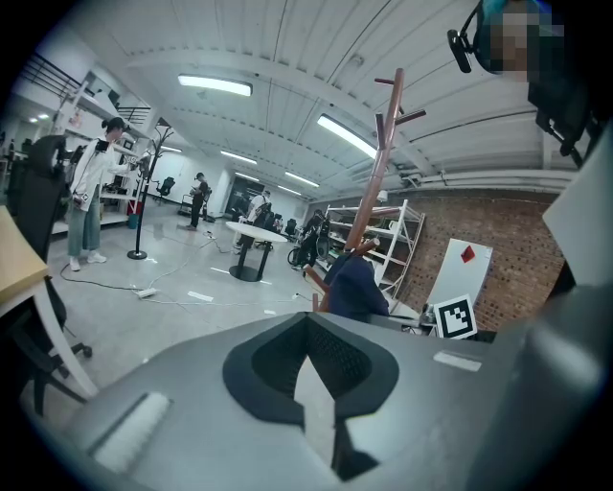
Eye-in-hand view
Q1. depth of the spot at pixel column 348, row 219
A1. That's 4.40 m.

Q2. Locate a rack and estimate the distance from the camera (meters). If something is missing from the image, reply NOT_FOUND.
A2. column 383, row 163, 0.30 m

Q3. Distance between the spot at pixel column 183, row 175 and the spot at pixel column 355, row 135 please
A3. Around 5.85 m, point to point.

